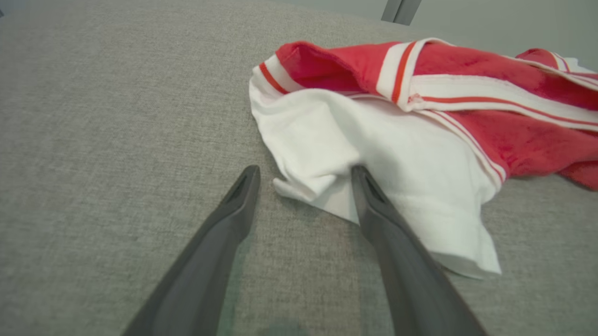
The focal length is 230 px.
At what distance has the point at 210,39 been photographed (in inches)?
7.17

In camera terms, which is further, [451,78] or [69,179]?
[451,78]

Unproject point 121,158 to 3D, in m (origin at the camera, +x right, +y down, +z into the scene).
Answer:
(-0.088, 0.000, 0.109)

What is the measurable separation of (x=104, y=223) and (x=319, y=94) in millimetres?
109

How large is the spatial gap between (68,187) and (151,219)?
0.044m

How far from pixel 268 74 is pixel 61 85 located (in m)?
0.135

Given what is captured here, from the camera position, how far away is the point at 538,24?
52.7 cm

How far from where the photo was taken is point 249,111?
0.451ft

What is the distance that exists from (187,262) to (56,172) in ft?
0.314

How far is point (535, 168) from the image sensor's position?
123mm

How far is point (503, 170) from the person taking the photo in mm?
115

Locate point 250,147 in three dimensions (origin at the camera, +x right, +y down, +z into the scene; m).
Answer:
(-0.027, -0.007, 0.121)

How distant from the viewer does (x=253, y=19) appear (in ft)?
0.705

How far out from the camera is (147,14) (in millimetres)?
203

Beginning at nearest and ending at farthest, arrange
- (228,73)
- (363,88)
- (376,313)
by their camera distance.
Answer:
1. (376,313)
2. (363,88)
3. (228,73)

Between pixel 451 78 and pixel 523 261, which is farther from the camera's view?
pixel 451 78

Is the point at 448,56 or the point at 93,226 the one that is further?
the point at 448,56

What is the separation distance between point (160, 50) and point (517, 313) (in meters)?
0.258

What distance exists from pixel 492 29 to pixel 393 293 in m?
0.755

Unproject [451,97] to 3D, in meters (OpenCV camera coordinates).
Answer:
(0.082, -0.034, 0.122)

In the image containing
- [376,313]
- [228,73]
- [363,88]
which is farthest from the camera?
[228,73]

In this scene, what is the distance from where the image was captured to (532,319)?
0.090 m

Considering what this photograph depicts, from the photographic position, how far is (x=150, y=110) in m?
0.129
